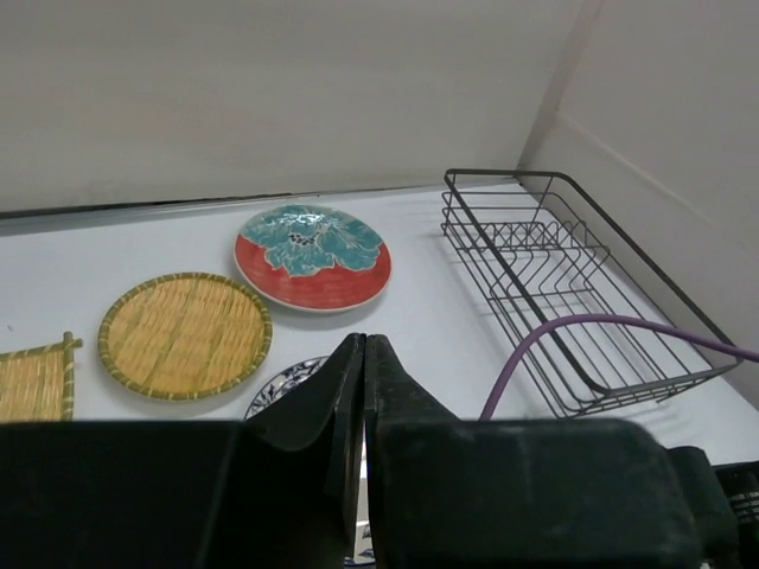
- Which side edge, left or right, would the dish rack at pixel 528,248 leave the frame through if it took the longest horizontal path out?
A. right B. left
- B
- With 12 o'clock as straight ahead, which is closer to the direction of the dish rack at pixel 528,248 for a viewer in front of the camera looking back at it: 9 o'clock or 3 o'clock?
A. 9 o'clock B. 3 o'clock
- A
